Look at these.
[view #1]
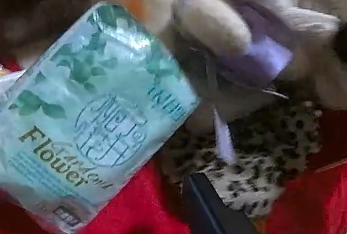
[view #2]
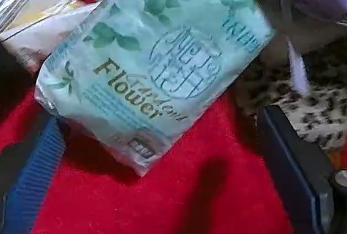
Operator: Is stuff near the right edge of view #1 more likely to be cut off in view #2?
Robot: yes
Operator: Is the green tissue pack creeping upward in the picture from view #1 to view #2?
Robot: yes
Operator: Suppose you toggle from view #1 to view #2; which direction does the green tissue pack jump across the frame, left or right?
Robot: right
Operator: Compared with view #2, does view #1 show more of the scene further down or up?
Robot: up
